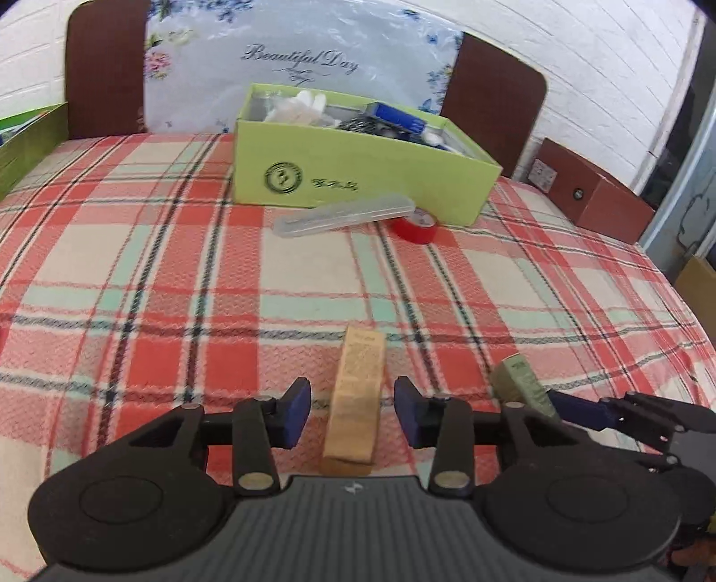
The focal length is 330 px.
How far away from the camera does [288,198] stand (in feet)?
1.006

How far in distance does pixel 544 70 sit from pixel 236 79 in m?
0.558

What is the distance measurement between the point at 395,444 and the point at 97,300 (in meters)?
0.222

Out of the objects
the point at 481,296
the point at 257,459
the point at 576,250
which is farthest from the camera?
the point at 576,250

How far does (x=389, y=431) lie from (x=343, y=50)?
49.2 centimetres

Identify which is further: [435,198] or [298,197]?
[435,198]

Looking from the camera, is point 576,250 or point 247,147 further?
point 576,250

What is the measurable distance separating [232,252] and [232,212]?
0.060 m

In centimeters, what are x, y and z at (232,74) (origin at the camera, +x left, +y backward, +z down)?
(17.7, -38.0, -33.6)

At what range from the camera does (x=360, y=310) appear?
0.793 feet

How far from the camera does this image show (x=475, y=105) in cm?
47.8

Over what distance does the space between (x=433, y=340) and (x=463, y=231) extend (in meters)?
0.187

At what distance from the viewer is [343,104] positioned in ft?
1.236

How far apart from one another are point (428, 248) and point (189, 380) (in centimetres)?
24.8

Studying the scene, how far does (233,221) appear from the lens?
283mm

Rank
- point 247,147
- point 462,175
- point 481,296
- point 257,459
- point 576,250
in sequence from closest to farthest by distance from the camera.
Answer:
point 257,459
point 247,147
point 481,296
point 462,175
point 576,250

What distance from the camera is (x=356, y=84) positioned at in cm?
43.0

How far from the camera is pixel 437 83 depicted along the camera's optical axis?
444 mm

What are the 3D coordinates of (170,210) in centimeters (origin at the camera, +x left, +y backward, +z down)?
(17.4, -27.5, -8.8)

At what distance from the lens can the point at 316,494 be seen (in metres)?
0.056

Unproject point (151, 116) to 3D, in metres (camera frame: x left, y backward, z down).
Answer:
(0.316, -0.391, -0.293)

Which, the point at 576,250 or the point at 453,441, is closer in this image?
the point at 453,441

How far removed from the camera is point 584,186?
46.8cm
